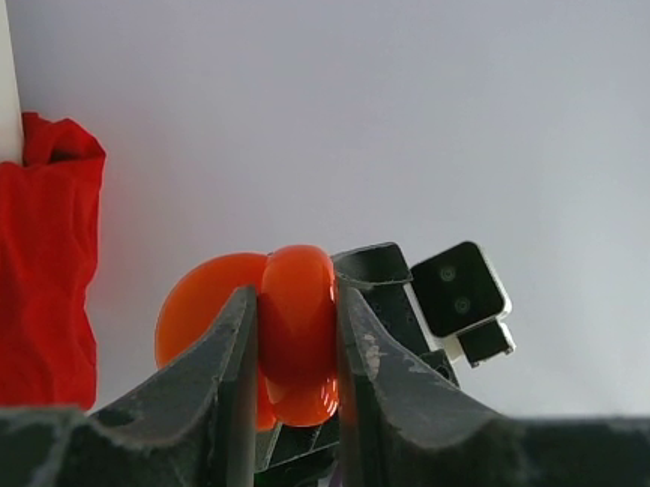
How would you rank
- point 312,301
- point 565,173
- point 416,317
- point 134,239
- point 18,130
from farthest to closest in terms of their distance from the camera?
point 565,173 > point 134,239 > point 18,130 > point 416,317 > point 312,301

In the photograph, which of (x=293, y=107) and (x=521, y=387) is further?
(x=521, y=387)

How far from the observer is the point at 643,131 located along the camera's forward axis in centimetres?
85.3

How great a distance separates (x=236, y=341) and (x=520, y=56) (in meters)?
0.780

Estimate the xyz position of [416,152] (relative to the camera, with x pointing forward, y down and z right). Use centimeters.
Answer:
(78.1, -12.1, 12.2)

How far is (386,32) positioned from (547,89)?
0.799ft

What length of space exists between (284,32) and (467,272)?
19.65 inches

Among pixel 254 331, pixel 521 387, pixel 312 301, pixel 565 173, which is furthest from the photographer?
pixel 521 387

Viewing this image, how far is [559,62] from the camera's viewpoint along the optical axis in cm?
79.8

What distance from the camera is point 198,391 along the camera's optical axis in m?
0.083

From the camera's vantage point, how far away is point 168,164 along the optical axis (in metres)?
0.712

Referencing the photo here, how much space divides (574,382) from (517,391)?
9.8 cm

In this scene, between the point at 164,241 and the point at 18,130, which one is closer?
the point at 18,130

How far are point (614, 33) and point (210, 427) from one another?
903mm

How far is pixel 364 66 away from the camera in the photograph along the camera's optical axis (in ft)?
2.422

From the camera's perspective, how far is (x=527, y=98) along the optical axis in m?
0.800

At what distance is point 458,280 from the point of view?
30.8cm

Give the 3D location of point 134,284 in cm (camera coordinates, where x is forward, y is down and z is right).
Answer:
(73.7, 5.2, -24.2)

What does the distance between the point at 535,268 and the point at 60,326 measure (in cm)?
65.0

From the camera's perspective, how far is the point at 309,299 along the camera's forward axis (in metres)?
0.140

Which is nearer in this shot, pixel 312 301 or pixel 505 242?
pixel 312 301

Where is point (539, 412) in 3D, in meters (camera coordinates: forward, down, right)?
(0.928, 0.262, 0.334)

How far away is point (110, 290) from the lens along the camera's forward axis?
0.732 m
